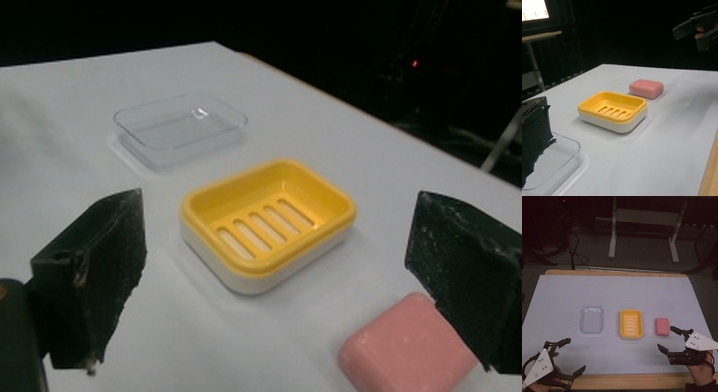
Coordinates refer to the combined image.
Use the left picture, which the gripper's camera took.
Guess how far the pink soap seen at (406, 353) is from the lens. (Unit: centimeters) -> Depth: 20.7 centimetres.
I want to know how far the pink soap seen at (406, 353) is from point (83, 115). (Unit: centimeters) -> 40.7 centimetres or so.
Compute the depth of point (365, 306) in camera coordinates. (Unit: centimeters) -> 26.5 centimetres from the camera.
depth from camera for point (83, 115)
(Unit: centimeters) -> The depth is 41.3 centimetres.
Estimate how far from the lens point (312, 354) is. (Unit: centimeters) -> That's 22.8 centimetres.
